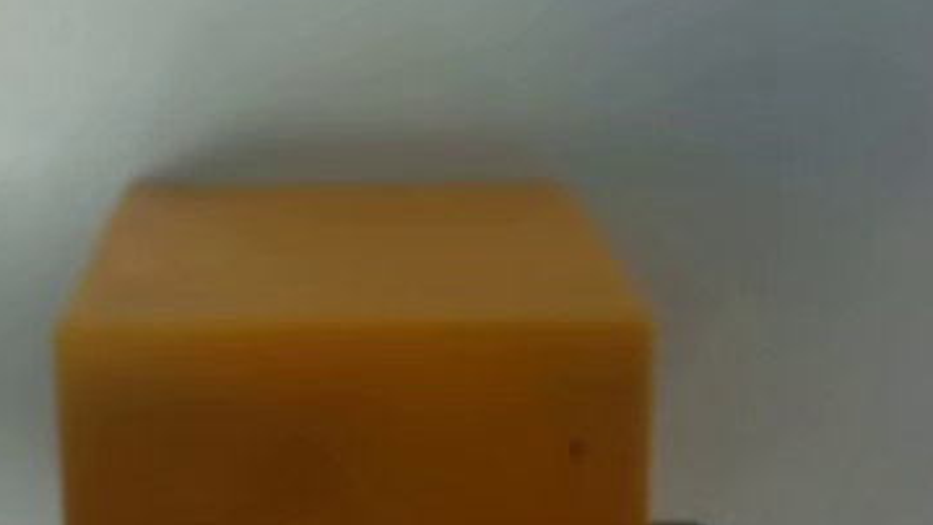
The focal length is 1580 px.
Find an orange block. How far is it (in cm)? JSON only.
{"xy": [357, 406], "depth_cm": 11.4}
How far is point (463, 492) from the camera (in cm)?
11.6
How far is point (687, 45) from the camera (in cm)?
13.4
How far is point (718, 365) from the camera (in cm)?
14.2
